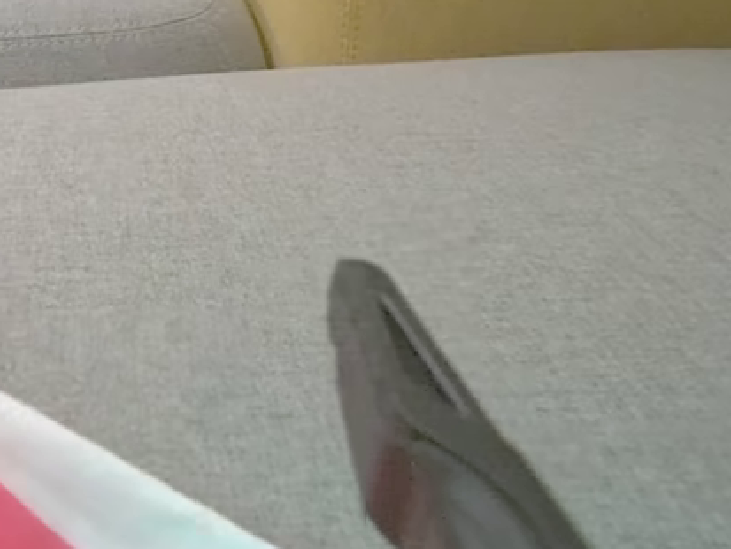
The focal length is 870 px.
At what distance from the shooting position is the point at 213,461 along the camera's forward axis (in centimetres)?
18.7

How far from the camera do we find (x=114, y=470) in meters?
0.168

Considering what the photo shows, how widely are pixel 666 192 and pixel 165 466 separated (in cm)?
19.2

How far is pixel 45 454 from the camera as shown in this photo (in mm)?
168

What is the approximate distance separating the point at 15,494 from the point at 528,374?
0.123 metres

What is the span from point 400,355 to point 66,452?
0.335ft

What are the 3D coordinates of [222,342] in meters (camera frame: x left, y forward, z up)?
(0.035, 0.216, -0.017)

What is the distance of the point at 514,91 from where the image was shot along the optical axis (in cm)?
37.4

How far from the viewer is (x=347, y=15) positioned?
51.9cm

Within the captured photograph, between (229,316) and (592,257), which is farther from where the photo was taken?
(592,257)

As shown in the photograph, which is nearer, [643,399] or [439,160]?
[643,399]

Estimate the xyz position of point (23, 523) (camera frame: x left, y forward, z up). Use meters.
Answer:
(0.063, 0.157, -0.047)

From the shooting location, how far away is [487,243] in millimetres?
267

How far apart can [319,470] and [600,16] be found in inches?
16.13

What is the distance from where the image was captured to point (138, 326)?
0.217 meters

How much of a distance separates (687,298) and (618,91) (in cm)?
14.6

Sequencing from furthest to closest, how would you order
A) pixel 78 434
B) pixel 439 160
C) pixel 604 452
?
1. pixel 439 160
2. pixel 604 452
3. pixel 78 434

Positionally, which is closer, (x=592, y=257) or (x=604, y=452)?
(x=604, y=452)

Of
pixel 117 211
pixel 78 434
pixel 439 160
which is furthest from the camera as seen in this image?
pixel 439 160

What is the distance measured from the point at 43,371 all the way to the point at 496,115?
20.8 cm

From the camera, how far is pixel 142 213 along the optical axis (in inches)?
10.21

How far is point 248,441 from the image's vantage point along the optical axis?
0.634ft

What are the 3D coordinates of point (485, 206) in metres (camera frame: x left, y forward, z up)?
(-0.035, 0.284, 0.021)
